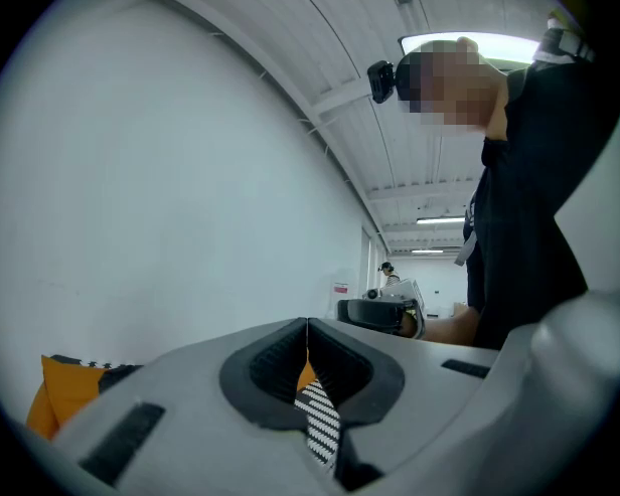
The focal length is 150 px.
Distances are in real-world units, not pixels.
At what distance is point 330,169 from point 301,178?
2.333ft

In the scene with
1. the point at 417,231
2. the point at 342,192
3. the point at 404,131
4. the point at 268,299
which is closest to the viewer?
the point at 268,299

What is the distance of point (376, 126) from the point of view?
1.303 metres

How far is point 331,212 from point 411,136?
131.5 cm

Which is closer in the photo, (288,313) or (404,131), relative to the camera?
(288,313)

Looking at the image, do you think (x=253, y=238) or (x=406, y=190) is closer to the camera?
(x=253, y=238)

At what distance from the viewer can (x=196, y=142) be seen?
55.2 cm

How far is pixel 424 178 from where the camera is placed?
75.27 inches

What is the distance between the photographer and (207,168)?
0.620 m

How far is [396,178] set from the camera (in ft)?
6.795

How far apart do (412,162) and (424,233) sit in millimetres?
3142

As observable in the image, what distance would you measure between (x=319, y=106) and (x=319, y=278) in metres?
1.603

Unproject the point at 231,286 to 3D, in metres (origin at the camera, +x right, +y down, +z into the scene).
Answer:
(-0.406, 0.202, 0.730)

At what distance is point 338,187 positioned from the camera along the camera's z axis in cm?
193.6

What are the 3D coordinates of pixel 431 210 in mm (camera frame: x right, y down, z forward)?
(2613, -788, 2745)

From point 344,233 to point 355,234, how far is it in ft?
1.653

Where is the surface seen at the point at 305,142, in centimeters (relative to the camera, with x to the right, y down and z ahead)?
(-3.9, -104.8, 132.3)

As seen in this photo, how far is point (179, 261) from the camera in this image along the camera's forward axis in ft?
1.725

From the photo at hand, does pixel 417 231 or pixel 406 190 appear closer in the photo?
pixel 406 190

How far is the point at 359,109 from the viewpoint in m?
1.146

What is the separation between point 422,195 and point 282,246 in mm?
2411

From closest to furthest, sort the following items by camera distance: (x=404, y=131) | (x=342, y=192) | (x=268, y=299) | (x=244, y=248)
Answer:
(x=244, y=248) < (x=268, y=299) < (x=404, y=131) < (x=342, y=192)

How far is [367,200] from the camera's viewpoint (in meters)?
2.516
